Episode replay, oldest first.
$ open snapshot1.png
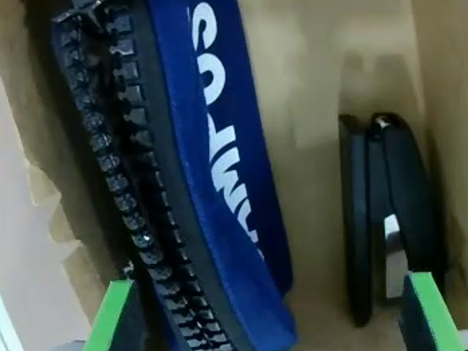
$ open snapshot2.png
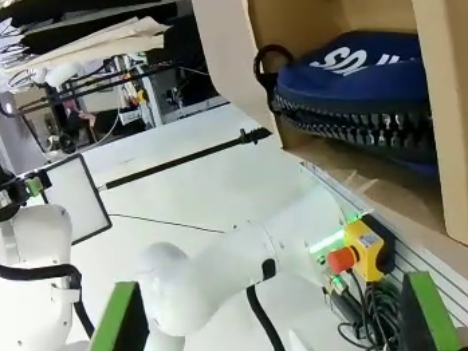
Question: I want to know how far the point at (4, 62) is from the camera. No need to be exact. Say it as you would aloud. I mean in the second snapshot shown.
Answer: one hundred eighty-five centimetres

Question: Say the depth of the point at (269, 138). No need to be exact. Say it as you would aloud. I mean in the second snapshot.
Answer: one hundred thirty centimetres

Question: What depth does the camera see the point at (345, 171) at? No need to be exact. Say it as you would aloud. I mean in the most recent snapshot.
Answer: thirty-five centimetres

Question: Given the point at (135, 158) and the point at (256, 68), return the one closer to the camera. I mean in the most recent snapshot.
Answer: the point at (256, 68)

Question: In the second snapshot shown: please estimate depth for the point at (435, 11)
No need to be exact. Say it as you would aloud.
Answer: nineteen centimetres

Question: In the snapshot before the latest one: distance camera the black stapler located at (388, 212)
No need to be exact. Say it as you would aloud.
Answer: twenty-six centimetres

